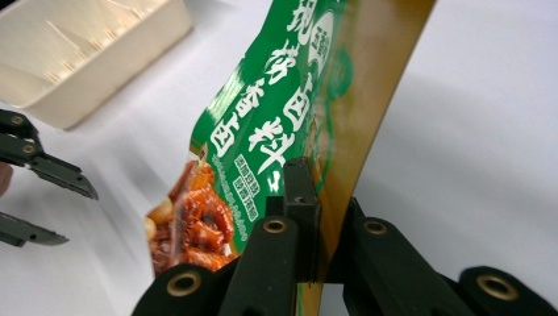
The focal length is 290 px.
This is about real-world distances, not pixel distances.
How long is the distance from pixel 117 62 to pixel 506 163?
1.247 feet

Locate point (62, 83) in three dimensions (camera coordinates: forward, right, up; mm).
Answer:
(299, -227, 79)

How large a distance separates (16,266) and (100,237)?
3.45 inches

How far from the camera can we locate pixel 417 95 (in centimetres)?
22.5

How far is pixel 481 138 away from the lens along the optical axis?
0.623 ft

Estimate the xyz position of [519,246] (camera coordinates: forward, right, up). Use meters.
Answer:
(0.153, 0.130, -0.047)

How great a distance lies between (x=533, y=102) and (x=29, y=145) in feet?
1.12

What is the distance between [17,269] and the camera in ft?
0.81

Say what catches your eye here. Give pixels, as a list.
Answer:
- pouch [283,124]
- tray [79,59]

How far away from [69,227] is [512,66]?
0.39 metres

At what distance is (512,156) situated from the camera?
177 mm

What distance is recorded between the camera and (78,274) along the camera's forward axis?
0.23 m

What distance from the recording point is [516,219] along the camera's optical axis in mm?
160

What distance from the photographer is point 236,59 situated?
312mm

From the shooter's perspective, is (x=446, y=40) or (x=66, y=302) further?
(x=446, y=40)

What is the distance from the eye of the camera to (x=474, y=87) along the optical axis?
0.21 meters

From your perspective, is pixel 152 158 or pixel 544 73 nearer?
pixel 544 73

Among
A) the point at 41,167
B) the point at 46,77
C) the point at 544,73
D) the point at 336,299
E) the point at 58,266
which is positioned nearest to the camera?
the point at 336,299
